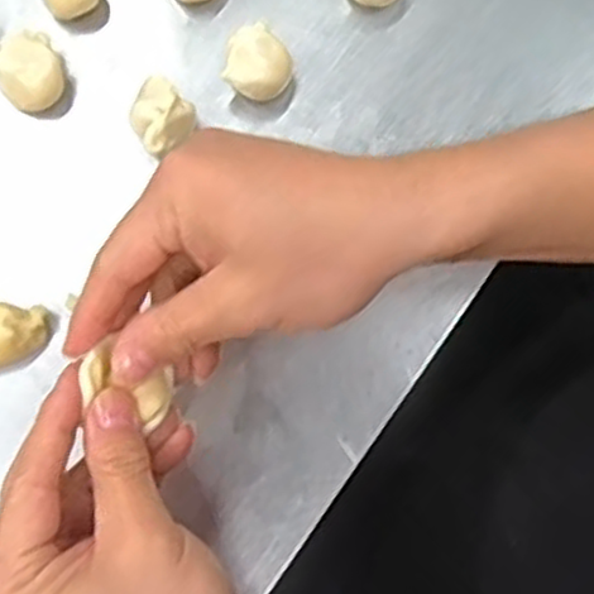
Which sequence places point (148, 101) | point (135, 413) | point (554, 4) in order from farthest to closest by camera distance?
point (554, 4) → point (148, 101) → point (135, 413)

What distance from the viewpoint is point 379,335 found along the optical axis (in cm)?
43.4

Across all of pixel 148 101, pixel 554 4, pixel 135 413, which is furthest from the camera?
pixel 554 4

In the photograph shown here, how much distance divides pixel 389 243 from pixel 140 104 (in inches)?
6.78

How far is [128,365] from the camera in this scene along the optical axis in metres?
0.342

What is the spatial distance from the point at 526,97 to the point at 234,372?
0.209 metres

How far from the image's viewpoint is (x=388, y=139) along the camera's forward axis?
0.455 metres

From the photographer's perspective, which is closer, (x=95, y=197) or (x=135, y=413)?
(x=135, y=413)

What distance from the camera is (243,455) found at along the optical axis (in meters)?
0.430

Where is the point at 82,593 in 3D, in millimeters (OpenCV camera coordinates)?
(-74, 102, 317)

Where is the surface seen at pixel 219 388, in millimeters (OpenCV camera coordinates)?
(-38, 44, 433)

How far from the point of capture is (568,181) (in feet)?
1.047

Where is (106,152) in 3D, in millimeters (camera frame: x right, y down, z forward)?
(-99, -76, 457)

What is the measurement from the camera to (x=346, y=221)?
0.306m

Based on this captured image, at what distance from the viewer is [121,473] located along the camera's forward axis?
0.340 metres

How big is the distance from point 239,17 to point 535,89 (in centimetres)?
16.3

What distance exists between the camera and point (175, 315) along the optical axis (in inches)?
13.10

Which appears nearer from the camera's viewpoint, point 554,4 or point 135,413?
point 135,413

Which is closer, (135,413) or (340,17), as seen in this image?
(135,413)

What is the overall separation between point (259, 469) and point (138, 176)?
161 millimetres

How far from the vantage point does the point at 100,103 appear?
0.461 metres

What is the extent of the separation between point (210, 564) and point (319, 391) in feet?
0.389

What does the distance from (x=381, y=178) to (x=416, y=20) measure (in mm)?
189
